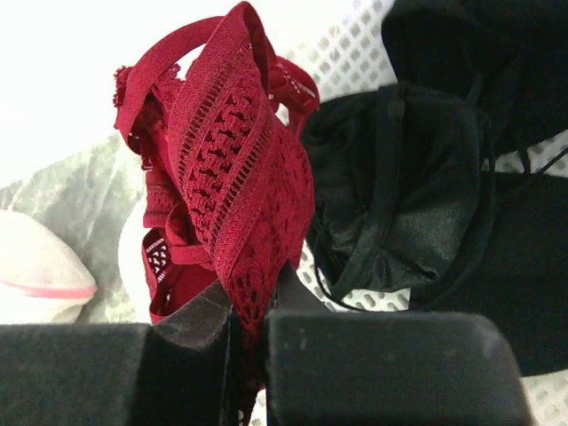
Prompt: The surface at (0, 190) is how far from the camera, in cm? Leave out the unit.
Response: 63.2

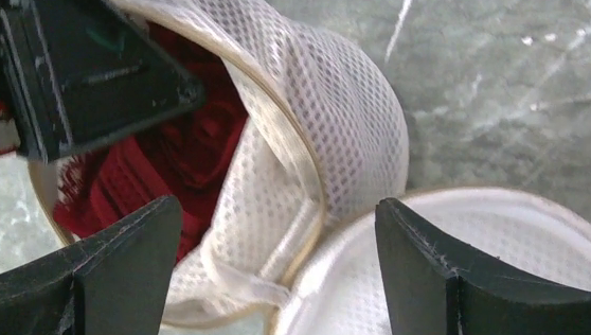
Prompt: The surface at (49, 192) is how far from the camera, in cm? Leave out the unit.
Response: 20.9

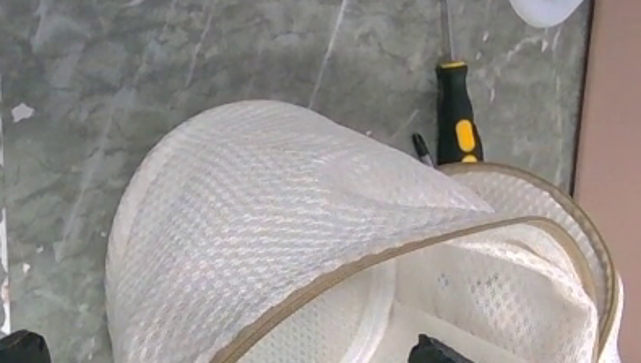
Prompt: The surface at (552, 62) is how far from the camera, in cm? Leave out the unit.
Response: 55.4

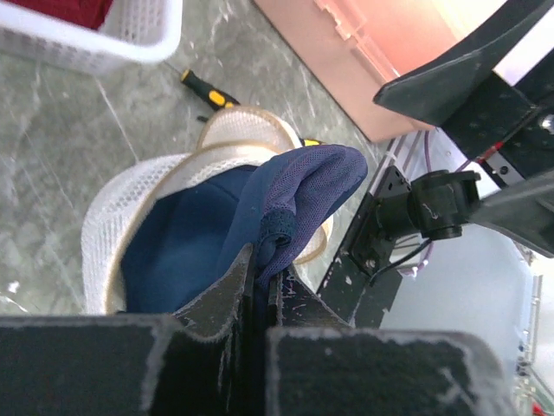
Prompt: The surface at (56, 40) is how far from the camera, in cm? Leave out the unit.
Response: 25.8

